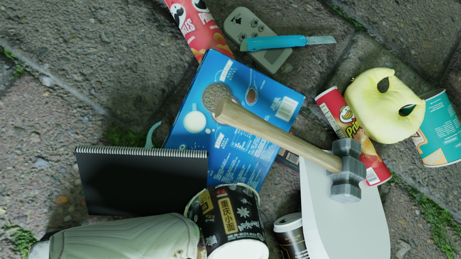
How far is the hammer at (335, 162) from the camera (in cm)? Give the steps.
Edge pixels: (215, 118), (366, 166)
Physical size parallel to the image plane: about 27.3 cm
Size in pixels = sqrt((366 - 215)^2 + (166 - 118)^2) = 158 px
Focal length: about 330 px
Distance = focal length * physical size / size in pixels = 330 * 27.3 / 158 = 57.0 cm
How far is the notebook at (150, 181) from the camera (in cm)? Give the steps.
Edge pixels: (80, 179), (206, 185)
Physical size parallel to the image plane: about 21.4 cm
Size in pixels = sqrt((206 - 80)^2 + (185 - 179)^2) = 126 px
Distance = focal length * physical size / size in pixels = 330 * 21.4 / 126 = 56.0 cm
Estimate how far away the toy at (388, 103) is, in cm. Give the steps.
Edge pixels: (355, 77), (412, 135)
Physical size parallel to the image plane: about 17.3 cm
Size in pixels = sqrt((412 - 355)^2 + (135 - 77)^2) = 81 px
Distance = focal length * physical size / size in pixels = 330 * 17.3 / 81 = 70.5 cm
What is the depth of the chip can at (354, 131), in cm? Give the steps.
Edge pixels: (324, 91), (382, 184)
Physical size parallel to the image plane: about 22.7 cm
Size in pixels = sqrt((382 - 324)^2 + (184 - 91)^2) = 110 px
Distance = focal length * physical size / size in pixels = 330 * 22.7 / 110 = 68.1 cm
